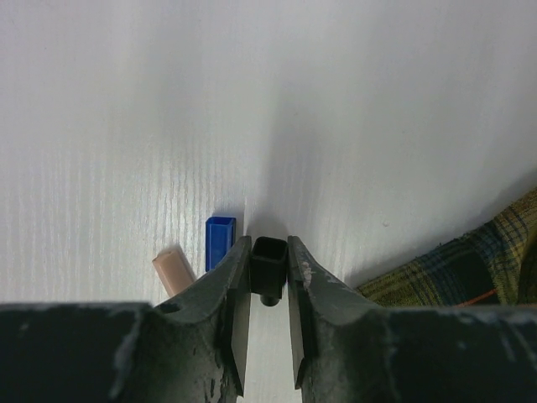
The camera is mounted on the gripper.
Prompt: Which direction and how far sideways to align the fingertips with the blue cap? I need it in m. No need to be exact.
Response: 0.02m left

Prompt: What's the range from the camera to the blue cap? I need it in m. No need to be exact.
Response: About 0.14m

